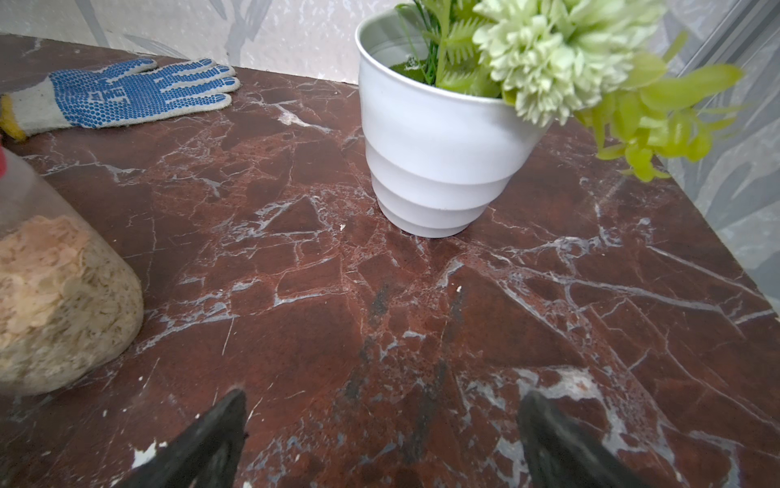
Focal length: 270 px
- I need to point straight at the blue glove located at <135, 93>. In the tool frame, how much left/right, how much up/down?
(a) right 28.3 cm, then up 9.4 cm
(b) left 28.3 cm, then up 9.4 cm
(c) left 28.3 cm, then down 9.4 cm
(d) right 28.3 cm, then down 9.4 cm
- b
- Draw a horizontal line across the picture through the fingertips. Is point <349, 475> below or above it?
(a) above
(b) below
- b
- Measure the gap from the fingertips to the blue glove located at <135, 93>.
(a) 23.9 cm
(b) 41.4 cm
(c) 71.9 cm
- b
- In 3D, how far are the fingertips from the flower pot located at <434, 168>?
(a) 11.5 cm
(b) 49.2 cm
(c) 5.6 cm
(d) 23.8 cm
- a
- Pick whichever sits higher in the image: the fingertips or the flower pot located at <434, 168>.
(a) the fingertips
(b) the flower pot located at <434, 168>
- b
